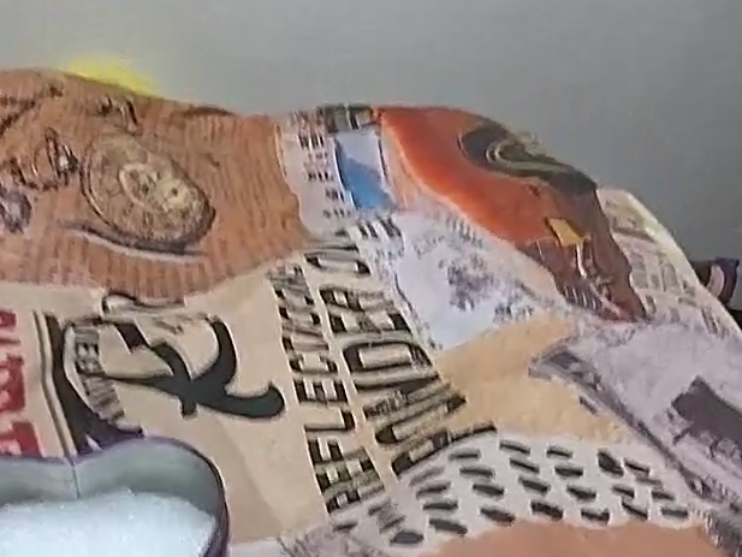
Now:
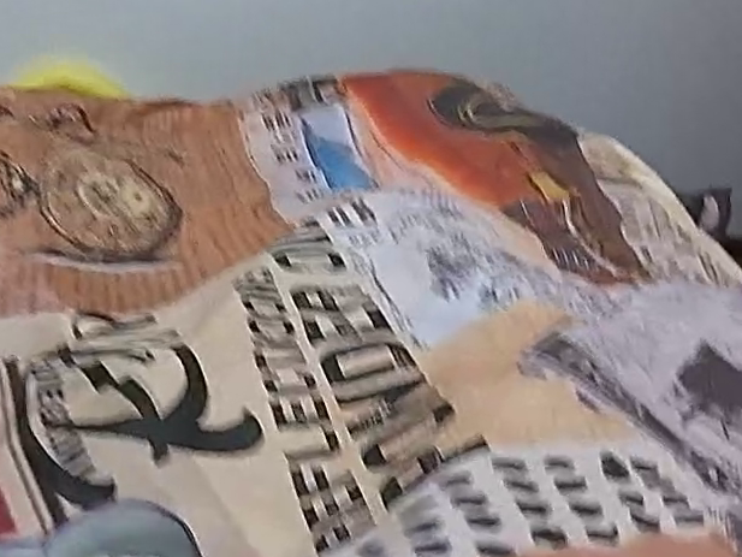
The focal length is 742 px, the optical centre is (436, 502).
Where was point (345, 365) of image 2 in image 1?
[366, 356]
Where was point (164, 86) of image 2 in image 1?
[202, 95]
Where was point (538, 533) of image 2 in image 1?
[537, 506]
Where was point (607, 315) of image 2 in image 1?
[611, 344]
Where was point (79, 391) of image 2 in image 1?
[114, 348]
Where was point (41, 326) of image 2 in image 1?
[71, 297]
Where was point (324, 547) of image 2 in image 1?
[334, 507]
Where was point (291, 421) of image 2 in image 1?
[312, 398]
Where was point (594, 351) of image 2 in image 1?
[598, 367]
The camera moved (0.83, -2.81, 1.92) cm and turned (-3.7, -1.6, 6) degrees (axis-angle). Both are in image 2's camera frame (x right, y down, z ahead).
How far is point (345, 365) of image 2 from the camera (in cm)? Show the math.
Same point in image 1: (366, 356)
Lens distortion: small
Corrected for the turn = (366, 356) rotated by (3.7, 1.6, -6) degrees = (368, 313)
Shift in y = 313 − 365 = -52 px
Pixels from centre = 313 − 502 = -189 px
Depth = (focal length × move down − pixels from centre × move ahead) ÷ shift = (742 × (-2.81) − (-189) × 1.92) ÷ (-52) = (-2085.02 − (-362.88)) ÷ (-52) = -1722.14 ÷ (-52) = 33.1 cm
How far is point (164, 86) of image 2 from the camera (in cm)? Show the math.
Same point in image 1: (202, 95)
Lens distortion: too large to triangulate
Depth by eye ≈ 118.6 cm
